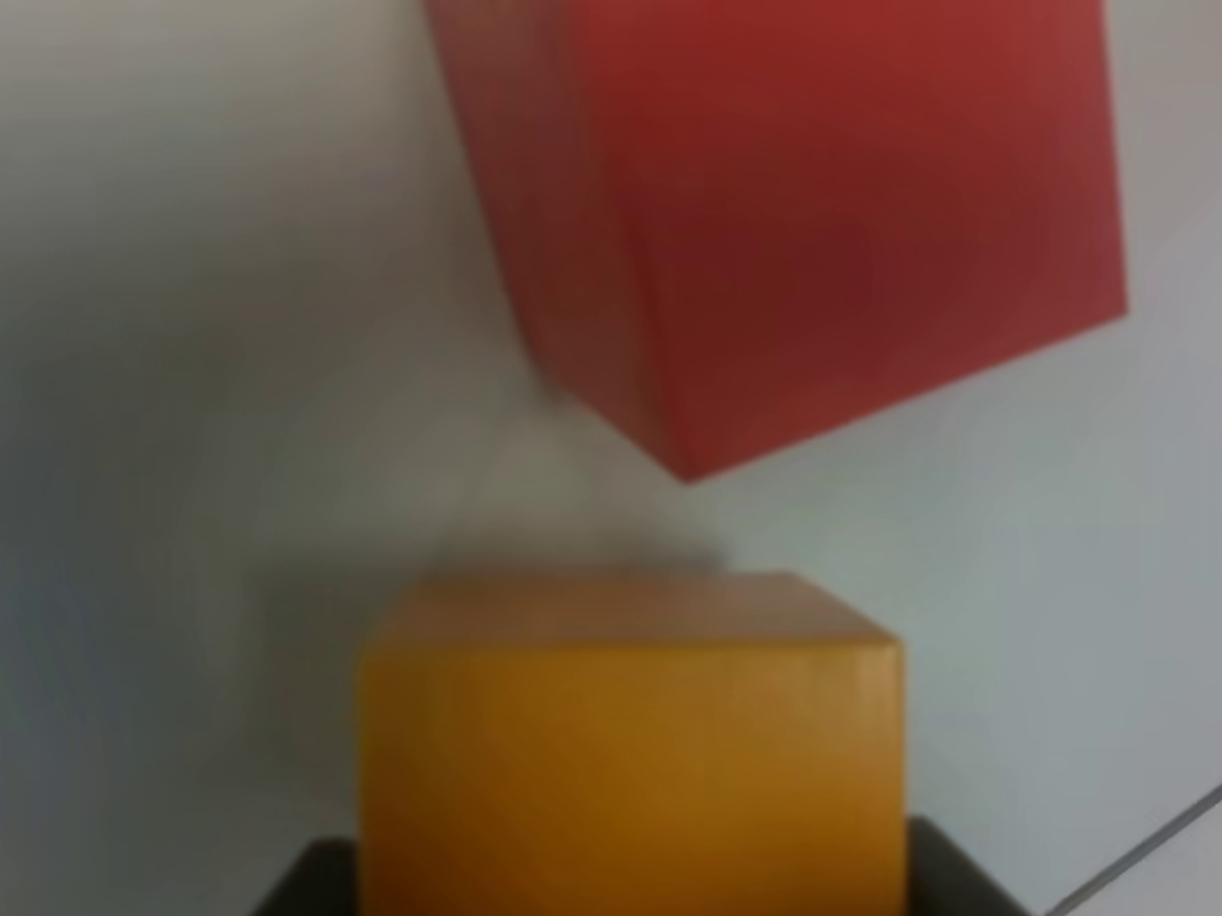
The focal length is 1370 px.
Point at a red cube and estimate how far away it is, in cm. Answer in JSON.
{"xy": [809, 206], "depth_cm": 9.9}
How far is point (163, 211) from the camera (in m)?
0.12
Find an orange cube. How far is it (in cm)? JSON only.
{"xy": [631, 823], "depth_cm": 10.3}
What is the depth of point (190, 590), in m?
0.13
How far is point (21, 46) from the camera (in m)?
0.11
